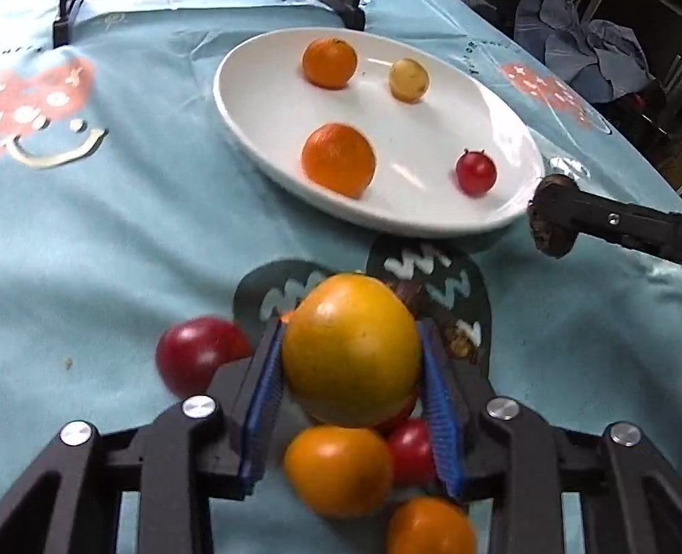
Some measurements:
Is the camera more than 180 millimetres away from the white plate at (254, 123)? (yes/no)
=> Yes
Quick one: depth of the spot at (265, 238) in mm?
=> About 227 millimetres
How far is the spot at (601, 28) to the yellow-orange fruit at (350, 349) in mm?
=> About 1469 millimetres
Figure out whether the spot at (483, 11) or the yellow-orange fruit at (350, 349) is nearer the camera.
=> The yellow-orange fruit at (350, 349)
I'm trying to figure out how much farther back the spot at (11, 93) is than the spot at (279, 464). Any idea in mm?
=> About 67 millimetres
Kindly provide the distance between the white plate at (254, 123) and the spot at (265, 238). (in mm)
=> About 97 millimetres
